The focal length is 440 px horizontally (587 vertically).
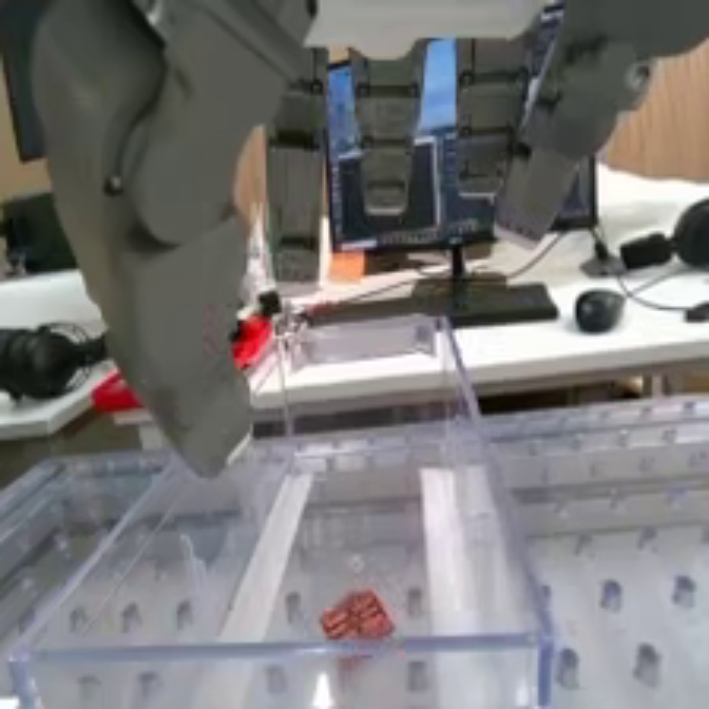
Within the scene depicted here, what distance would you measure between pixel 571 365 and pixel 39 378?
79.5 centimetres

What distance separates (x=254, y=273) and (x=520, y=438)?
0.860 meters

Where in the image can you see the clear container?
(175, 650)

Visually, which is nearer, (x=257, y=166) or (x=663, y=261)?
(x=663, y=261)

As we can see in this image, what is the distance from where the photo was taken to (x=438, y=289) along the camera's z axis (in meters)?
0.925

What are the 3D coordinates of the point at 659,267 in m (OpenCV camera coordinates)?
(0.610, -0.131, 0.871)

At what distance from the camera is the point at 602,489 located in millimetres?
219

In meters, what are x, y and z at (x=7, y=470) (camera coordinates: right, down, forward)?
(-0.505, 0.127, 0.619)

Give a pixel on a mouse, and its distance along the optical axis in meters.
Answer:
[599,311], 0.609 meters

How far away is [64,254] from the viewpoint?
98.3 cm

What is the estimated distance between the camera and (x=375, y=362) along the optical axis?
26.6 centimetres

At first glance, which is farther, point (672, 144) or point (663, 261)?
point (672, 144)

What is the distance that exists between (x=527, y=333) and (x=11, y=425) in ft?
2.554

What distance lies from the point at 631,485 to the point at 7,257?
1.310m

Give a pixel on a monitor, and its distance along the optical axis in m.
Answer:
(425,200), 0.913 m

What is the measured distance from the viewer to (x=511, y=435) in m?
0.274

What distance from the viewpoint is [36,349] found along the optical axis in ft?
2.255

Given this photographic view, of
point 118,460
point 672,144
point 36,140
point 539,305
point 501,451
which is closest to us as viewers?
point 501,451

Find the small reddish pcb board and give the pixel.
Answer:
(359, 615)

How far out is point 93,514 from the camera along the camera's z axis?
0.969 feet

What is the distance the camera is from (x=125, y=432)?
70.1cm

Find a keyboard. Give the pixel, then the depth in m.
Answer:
(435,302), 0.828 m
